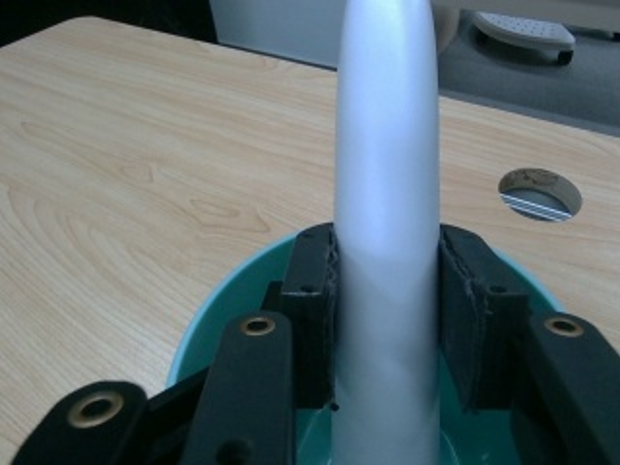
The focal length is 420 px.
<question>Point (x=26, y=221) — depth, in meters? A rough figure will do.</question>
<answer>Depth: 0.28 meters.</answer>
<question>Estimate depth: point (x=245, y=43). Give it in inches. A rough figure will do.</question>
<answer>Looks like 61 inches.</answer>
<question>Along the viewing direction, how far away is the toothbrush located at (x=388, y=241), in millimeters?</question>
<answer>I'd say 88 millimeters.</answer>
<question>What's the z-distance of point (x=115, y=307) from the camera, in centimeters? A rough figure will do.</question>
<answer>Point (x=115, y=307) sits about 23 centimeters away.</answer>
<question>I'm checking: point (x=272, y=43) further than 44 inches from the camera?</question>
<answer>Yep</answer>
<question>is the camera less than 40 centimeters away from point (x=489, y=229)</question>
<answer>Yep</answer>
